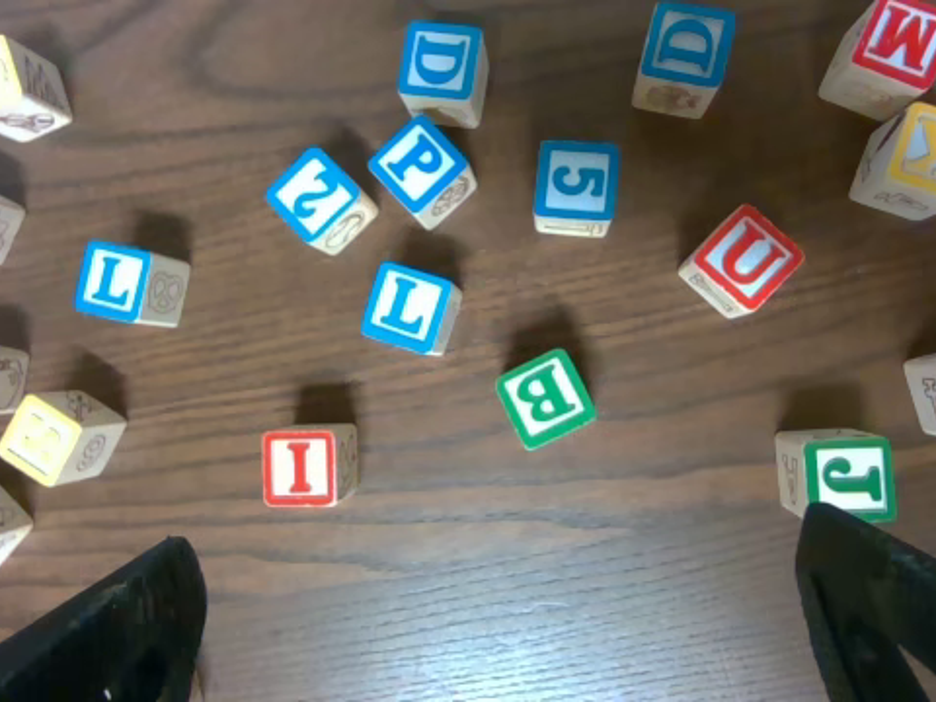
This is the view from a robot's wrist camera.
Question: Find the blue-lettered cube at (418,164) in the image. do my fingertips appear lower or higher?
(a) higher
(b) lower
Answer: b

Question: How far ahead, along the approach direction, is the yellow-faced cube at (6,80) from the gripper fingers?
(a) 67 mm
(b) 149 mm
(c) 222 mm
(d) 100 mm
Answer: c

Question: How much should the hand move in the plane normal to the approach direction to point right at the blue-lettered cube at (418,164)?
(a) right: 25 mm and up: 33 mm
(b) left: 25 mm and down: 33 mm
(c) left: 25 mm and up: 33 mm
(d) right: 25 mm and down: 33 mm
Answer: c

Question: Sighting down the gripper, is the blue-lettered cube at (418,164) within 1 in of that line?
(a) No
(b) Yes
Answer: a

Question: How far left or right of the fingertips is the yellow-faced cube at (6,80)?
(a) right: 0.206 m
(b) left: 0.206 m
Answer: b

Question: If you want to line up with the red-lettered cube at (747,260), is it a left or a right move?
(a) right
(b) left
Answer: a

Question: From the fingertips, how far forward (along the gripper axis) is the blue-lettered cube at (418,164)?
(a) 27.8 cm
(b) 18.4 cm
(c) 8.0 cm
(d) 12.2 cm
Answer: b

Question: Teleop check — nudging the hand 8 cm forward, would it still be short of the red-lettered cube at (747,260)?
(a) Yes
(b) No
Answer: a

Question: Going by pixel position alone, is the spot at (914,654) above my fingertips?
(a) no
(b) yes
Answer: a

